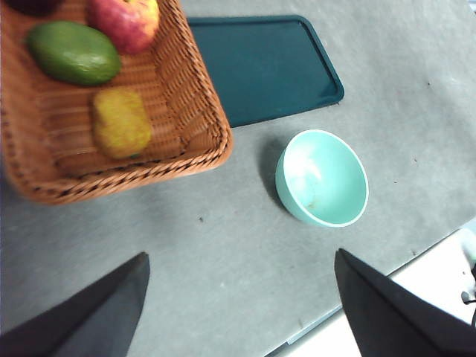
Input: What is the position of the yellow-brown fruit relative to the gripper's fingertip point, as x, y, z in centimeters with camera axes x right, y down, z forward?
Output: (-11.3, -8.1, 18.7)
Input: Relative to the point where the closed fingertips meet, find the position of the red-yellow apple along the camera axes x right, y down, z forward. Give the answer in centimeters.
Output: (-11.6, -18.6, 21.1)
